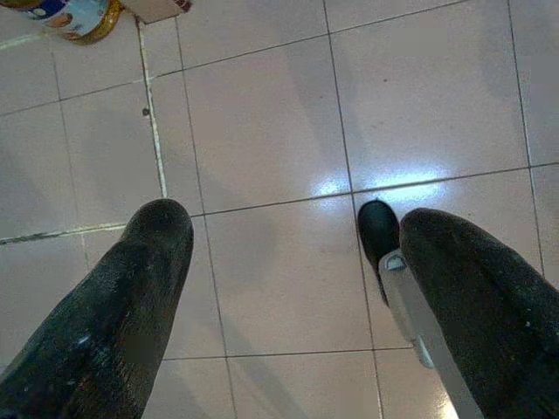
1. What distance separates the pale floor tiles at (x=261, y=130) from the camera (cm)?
66.3 centimeters
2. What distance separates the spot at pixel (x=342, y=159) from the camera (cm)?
63.5 centimeters
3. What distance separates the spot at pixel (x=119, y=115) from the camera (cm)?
72.3 centimeters
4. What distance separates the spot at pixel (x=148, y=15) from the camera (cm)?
67.0 centimeters
